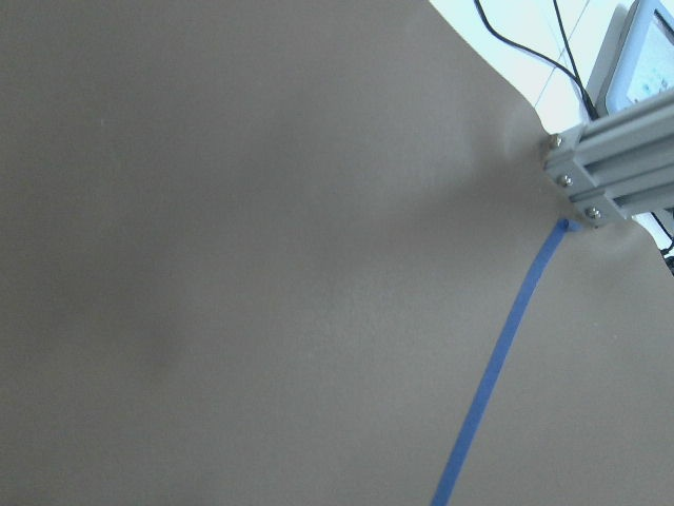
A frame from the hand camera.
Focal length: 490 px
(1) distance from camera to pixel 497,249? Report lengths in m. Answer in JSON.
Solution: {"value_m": 0.304}
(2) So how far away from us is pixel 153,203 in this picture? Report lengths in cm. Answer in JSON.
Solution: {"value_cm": 21.5}
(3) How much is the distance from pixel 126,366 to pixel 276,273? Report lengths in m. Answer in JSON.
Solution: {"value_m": 0.076}
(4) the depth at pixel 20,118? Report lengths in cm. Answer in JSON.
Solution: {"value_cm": 19.5}
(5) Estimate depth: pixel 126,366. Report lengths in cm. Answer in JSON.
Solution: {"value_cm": 20.0}
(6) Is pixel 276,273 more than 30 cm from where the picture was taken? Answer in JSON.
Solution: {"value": false}
